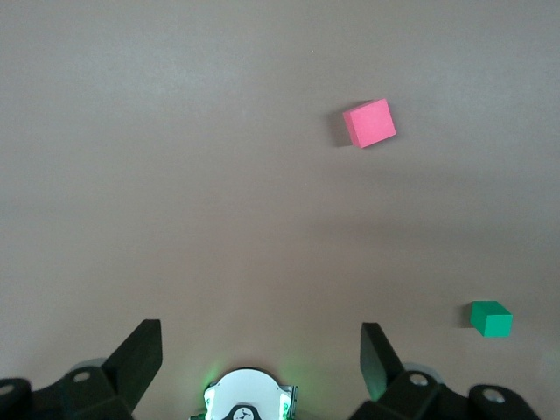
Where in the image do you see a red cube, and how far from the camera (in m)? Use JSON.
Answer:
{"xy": [367, 122], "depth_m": 0.528}

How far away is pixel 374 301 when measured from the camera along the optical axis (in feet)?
2.236

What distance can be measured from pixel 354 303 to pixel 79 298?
1.818ft

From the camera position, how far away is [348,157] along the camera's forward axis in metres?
0.601

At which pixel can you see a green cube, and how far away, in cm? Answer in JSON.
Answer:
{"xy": [490, 319], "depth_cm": 64.0}

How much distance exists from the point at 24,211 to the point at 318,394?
69.8 centimetres

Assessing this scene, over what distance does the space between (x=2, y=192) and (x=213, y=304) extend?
439 millimetres

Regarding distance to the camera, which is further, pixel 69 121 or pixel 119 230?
pixel 119 230

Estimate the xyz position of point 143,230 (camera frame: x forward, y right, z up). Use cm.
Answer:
(63.6, -26.3, -3.2)

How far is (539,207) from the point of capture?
630 millimetres

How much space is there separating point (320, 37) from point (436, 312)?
56.9cm

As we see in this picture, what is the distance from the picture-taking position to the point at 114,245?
25.37 inches

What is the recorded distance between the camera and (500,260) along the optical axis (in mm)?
659

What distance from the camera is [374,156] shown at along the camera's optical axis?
601 millimetres

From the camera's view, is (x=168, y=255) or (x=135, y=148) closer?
(x=135, y=148)

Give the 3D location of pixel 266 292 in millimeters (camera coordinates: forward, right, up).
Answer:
(674, -32, -157)

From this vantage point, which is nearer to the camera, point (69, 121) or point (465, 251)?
point (69, 121)

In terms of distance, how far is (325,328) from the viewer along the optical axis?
0.698 metres

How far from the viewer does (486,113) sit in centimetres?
58.2
